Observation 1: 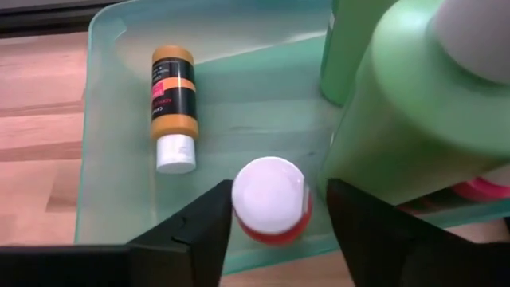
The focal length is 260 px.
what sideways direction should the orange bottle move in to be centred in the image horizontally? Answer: Right.
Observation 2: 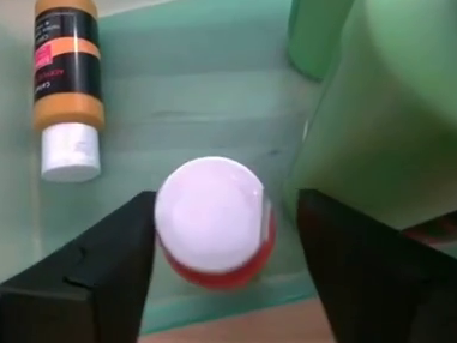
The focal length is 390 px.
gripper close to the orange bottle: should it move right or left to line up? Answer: Left.
